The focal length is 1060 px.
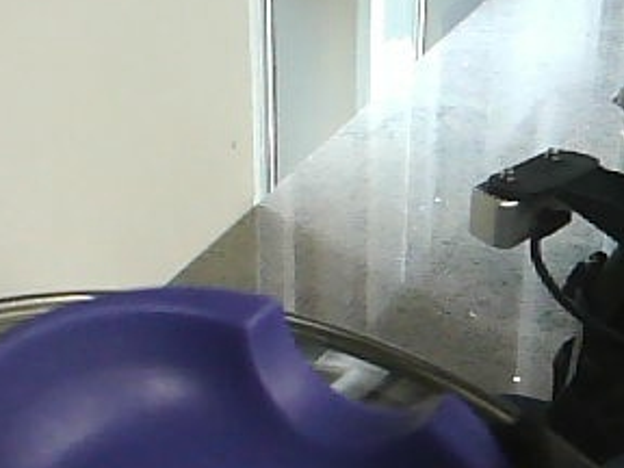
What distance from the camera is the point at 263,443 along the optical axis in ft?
0.330

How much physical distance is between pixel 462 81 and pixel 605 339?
2.308 feet

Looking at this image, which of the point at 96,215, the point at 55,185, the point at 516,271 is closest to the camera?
the point at 55,185

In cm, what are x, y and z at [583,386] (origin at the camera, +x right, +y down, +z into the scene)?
(12.0, 6.8, 49.3)

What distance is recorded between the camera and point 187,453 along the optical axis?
99 mm

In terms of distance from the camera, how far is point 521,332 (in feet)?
2.319

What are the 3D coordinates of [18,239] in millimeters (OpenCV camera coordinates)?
(-164, 3, 586)

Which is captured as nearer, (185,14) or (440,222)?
(185,14)

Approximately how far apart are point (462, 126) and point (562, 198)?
54.3 centimetres

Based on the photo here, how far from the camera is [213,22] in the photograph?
2.468 ft

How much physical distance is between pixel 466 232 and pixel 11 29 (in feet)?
1.344

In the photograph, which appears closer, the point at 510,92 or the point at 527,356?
the point at 527,356

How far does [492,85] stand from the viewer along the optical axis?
113.6cm

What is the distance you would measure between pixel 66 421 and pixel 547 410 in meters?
0.460

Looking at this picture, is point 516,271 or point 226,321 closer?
point 226,321

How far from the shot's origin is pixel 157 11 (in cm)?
67.7

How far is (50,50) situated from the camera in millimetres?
581

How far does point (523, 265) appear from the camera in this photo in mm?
787

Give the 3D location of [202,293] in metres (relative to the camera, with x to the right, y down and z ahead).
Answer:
(-0.011, 0.006, 0.108)

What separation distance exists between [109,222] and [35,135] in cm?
10.4

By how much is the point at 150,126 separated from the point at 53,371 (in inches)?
23.94

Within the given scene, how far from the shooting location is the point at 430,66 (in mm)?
1198

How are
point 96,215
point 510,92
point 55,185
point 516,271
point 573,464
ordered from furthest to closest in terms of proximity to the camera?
point 510,92 → point 516,271 → point 96,215 → point 55,185 → point 573,464
